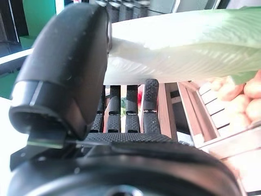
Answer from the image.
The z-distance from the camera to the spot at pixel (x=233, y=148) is 12.1 inches.
